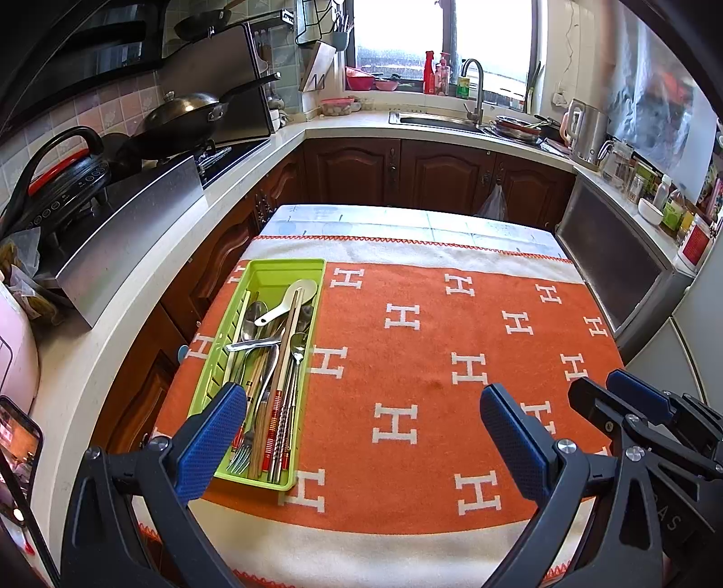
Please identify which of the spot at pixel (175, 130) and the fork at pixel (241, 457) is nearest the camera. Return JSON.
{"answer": "fork at pixel (241, 457)"}

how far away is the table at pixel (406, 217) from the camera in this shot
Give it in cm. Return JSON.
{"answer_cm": 56.3}

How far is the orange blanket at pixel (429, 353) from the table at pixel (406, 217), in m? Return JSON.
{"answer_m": 0.339}

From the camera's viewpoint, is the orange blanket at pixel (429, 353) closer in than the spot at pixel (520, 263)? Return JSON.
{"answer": true}

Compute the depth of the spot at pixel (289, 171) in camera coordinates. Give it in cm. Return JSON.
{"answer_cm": 81.4}

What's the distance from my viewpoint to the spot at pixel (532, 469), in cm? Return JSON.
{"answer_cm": 6.2}

